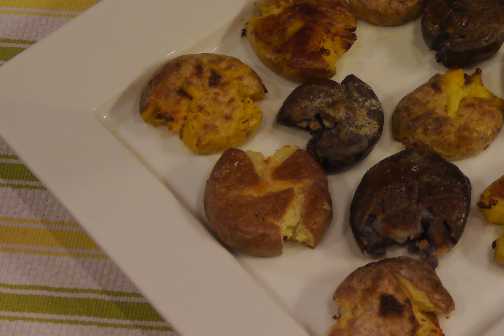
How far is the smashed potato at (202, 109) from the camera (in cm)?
81.5
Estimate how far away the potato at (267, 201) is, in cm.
78.3
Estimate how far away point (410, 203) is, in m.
0.773
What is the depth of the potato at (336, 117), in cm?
81.4
